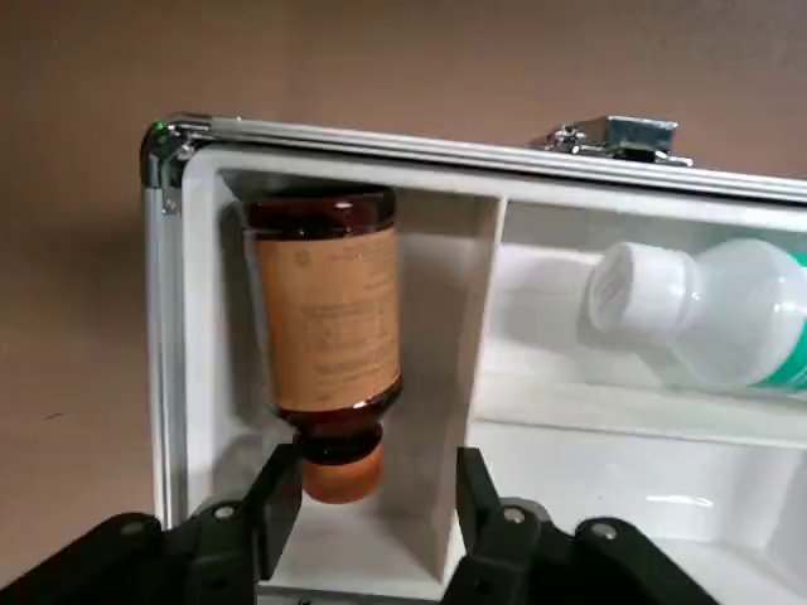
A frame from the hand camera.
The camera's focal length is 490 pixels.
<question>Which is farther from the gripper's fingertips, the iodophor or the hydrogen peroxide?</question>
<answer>The hydrogen peroxide.</answer>
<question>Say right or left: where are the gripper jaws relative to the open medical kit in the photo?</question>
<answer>Right.</answer>
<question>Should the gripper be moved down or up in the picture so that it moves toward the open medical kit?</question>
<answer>Up.</answer>
